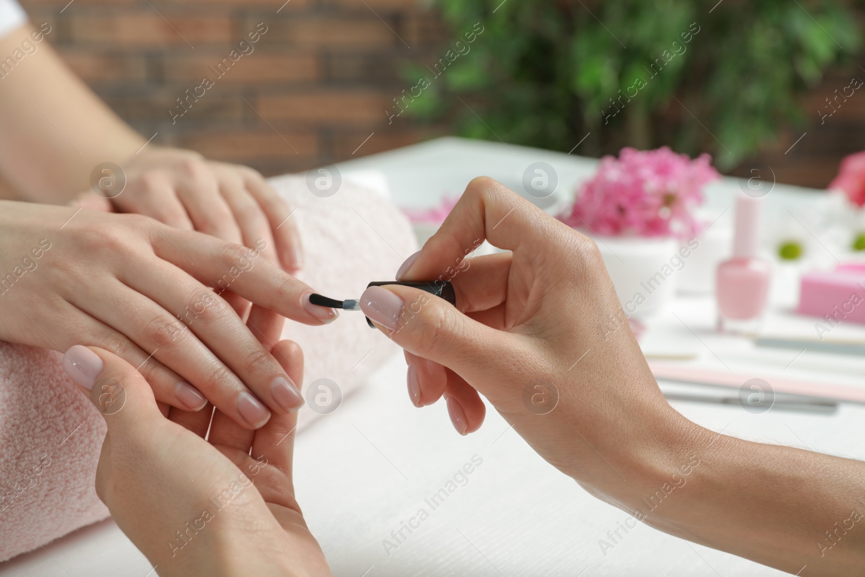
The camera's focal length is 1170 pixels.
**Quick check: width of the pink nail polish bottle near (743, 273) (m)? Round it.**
0.03 metres

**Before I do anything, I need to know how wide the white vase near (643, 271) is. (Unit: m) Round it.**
0.06 metres

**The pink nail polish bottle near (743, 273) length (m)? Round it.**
0.08 metres

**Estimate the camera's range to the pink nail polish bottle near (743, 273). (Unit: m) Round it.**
0.68 metres

